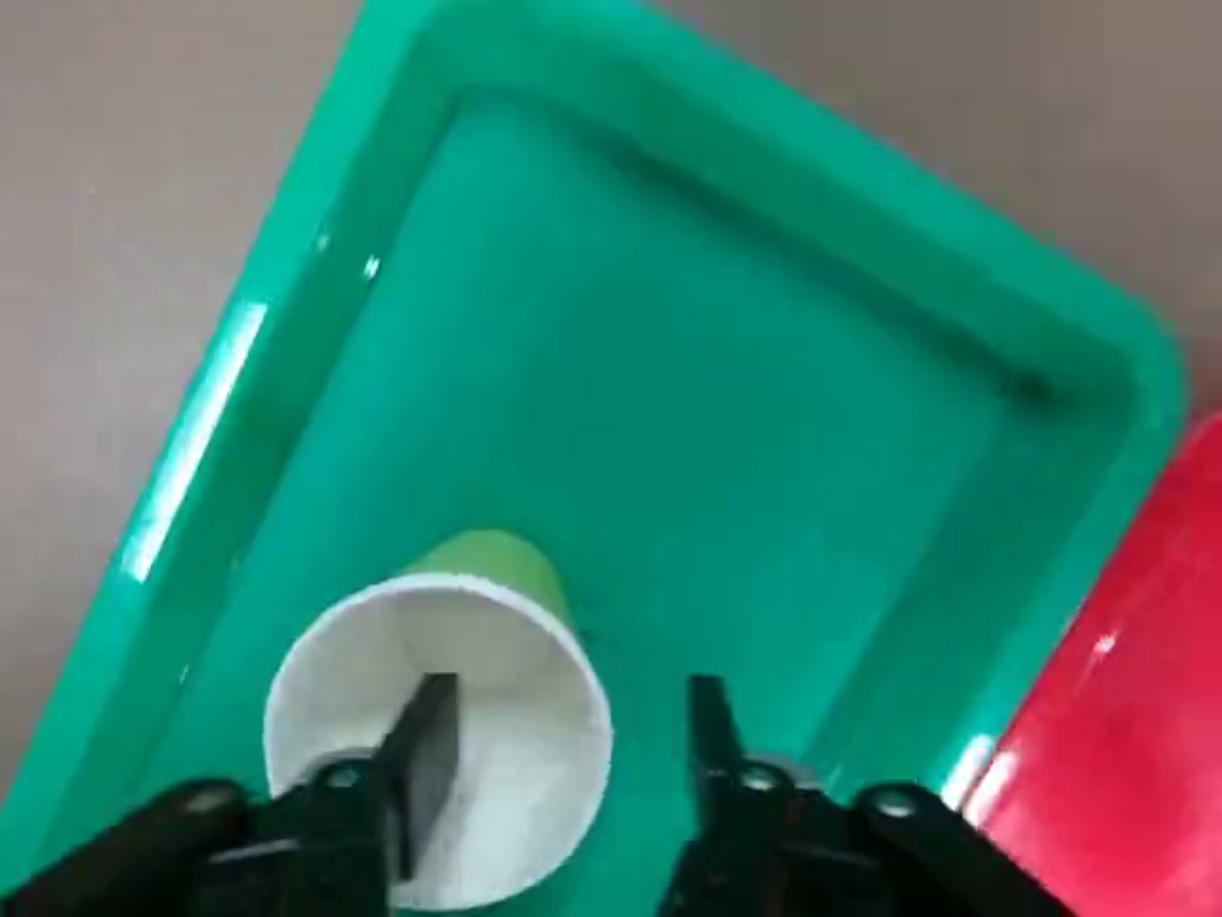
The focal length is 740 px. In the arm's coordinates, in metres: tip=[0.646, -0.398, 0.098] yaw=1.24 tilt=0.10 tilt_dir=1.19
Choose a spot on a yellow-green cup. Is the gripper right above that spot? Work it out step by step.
Yellow-green cup: at (508, 660)
Spot straight below the gripper: (574, 698)
Offset right in the image ≈ -0.017 m
Offset up in the image ≈ -0.011 m (measured in the arm's xy plane; from this camera angle, the point appears above the landing spot)
Image right, in the arm's axes = (cos(yaw), sin(yaw)) = (cos(1.24), sin(1.24)) = (0.325, 0.946)
Image up, in the arm's axes = (-sin(yaw), cos(yaw)) = (-0.946, 0.325)
Move = offset right × image right + offset up × image up = -0.017 × (0.325, 0.946) + (-0.011) × (-0.946, 0.325) = (0.005, -0.020) m
Goal = tip + move = (0.646, -0.398) + (0.005, -0.020) = (0.651, -0.418) m
Length of the move = √(0.005² + (-0.020)²) = 0.021 m
Lined up (within 0.02 m)? 0.021 ≥ 0.02, so no
